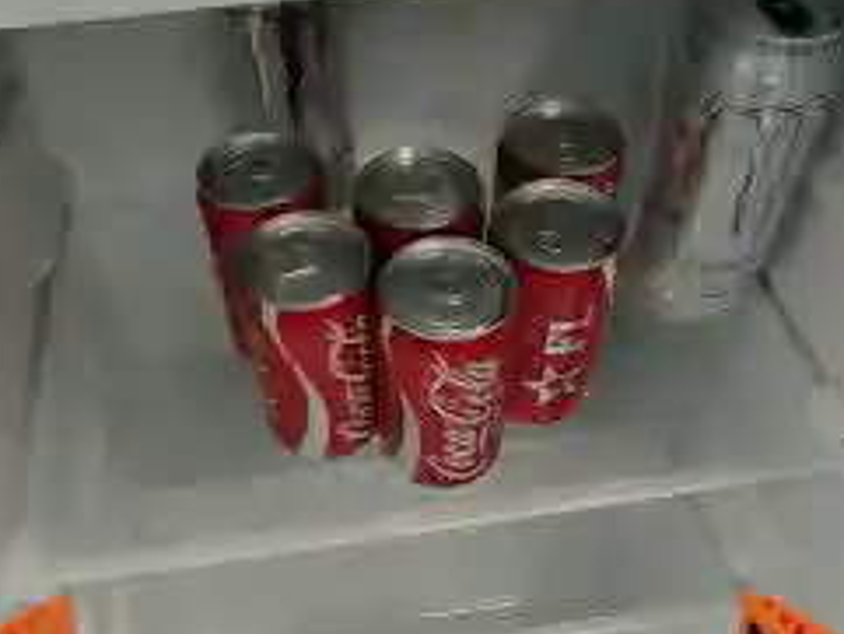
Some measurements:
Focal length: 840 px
How far from the camera would you say the silver can @ <758, 92> is in inches? Digits only.
Answer:
13.0
What is the longest measurement of the red can @ <446, 292> in inches? Digits only.
Answer:
4.2
I'm curious how wide the red can @ <446, 292> is. Measure in inches. Digits only.
Answer:
1.8
If I drew a straight line from the red can @ <446, 292> to the silver can @ <758, 92>, how long would it be in inches? Digits only.
Answer:
5.9
depth of the red can @ <446, 292>
Measure in inches. Digits only.
Answer:
12.3
